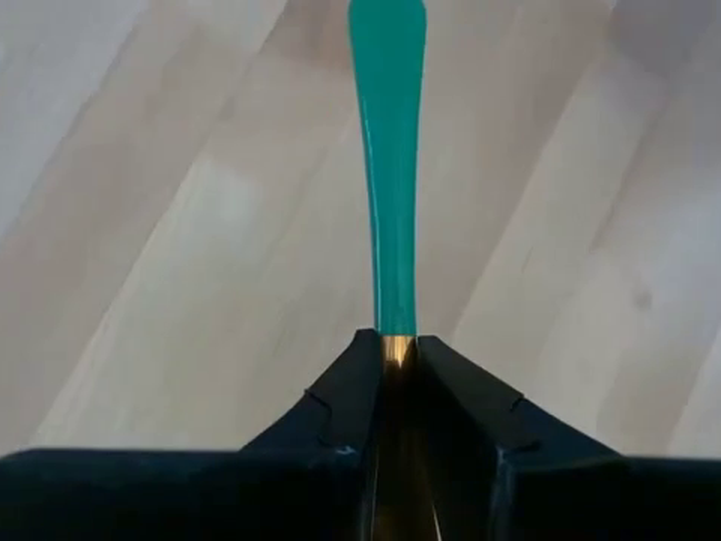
Tell me the distance between the camera and pixel (185, 68). Roughly is fine.
About 20 cm
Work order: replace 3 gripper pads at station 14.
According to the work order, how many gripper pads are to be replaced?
3 gripper pads
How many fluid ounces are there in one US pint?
There are 16 US fluid ounces in one US pint.
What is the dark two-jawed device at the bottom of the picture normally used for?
It is normally used for grasping and holding objects.
I'd like to know the distance between pixel (606, 142) and the slim green handle located at (386, 166). Roughly is fine.
About 19 cm
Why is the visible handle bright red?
The handle is not red; it is teal green.
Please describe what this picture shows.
A dark two-fingered gripper holds a gold-coloured utensil with a smooth teal handle above a pale wooden surface.
How far away from the viewer does the slim green handle located at (386, 166) sit? Roughly is fine.
About 12 cm
